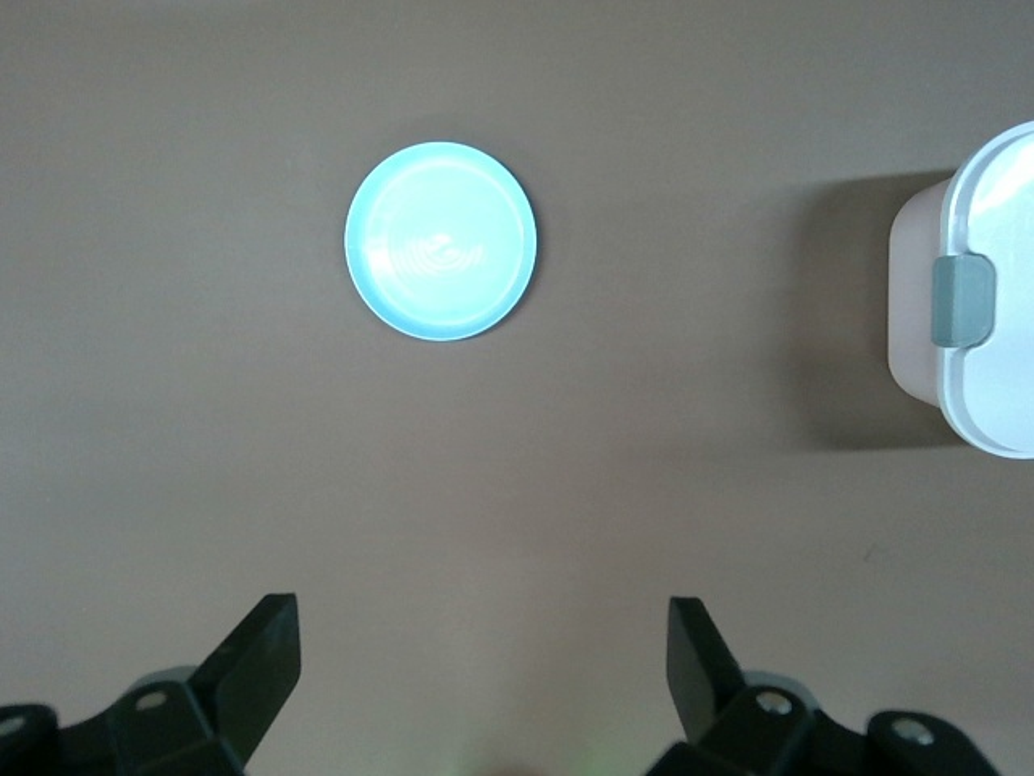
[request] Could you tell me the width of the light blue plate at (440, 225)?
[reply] It measures about 18.3cm.
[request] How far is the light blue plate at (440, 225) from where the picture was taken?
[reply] Roughly 60.4cm from the viewpoint.
